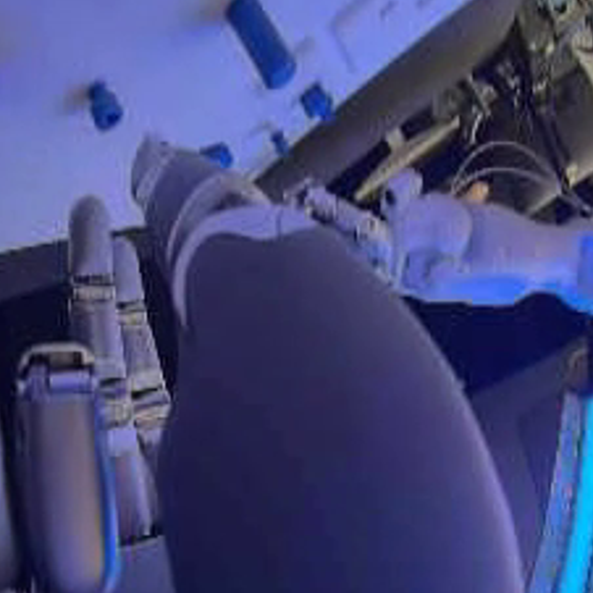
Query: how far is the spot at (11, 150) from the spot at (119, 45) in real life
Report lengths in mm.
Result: 67
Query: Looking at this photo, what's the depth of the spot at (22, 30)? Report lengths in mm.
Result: 87
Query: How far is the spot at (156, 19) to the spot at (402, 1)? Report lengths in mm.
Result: 206
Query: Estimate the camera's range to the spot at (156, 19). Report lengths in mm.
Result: 133
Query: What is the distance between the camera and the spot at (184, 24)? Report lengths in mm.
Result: 148
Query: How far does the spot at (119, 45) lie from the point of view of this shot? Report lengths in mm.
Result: 131
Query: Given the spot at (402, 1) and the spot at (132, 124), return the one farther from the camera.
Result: spot at (402, 1)
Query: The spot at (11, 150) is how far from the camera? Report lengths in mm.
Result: 128
